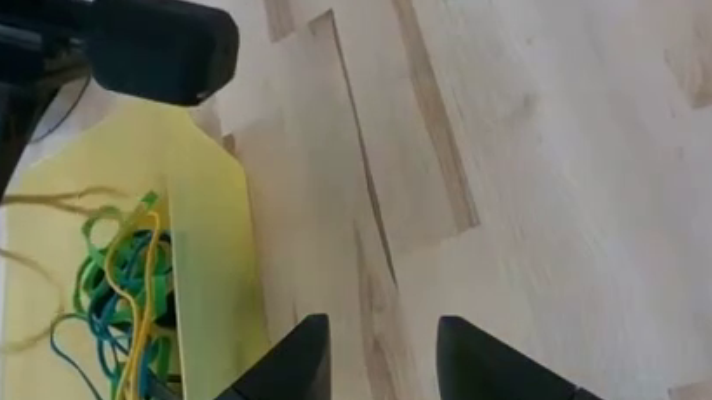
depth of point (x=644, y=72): 0.230 m
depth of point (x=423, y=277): 0.247 m
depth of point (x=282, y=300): 0.280 m
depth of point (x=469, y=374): 0.085 m
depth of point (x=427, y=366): 0.233 m
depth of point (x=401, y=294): 0.250 m
